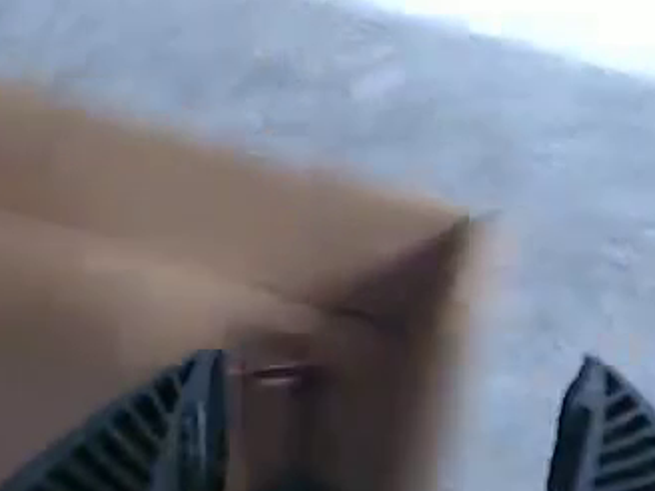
Is the camera more than 330 millimetres away from the point at 442,22? Answer yes or no. -> No
Tell me the distance from the viewpoint to the point at 586,296. Answer in mm. -> 214
So how far away from us is the point at 216,26 in this picture (mm)? -> 253
Is it the point at 566,454 or the point at 438,296 that's farther from the camera? -> point at 438,296
